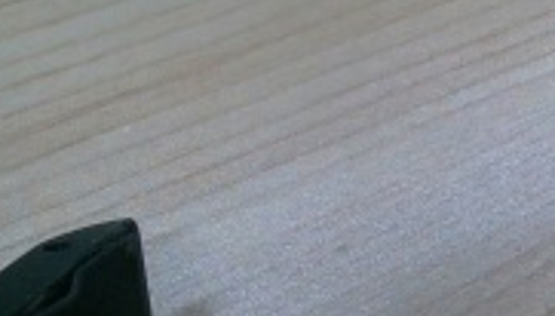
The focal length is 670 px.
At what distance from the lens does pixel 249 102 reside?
0.122 metres

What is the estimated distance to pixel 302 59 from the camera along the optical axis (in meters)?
0.125

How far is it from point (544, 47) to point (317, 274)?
59 mm

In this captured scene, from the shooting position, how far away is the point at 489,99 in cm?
11.4

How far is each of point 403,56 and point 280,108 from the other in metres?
0.024

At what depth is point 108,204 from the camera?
116mm

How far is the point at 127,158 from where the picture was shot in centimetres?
12.0

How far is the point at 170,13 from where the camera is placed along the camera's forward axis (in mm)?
135

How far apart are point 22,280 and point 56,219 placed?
0.042 metres

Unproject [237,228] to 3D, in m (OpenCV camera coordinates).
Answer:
(-0.006, 0.011, 0.109)

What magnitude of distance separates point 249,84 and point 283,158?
1.7 centimetres

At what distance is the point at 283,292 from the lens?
4.03 inches

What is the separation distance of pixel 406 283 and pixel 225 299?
0.091 feet

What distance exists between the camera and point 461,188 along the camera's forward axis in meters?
0.106

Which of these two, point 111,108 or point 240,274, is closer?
point 240,274

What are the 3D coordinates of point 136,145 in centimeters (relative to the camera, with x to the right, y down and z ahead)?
(-2.3, -0.2, 12.1)

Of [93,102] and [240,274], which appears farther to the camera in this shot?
[93,102]

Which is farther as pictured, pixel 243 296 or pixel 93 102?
pixel 93 102

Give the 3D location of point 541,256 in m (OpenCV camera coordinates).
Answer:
(0.041, 0.015, 0.098)

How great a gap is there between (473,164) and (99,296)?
0.061 metres

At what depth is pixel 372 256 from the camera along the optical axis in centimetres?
10.3
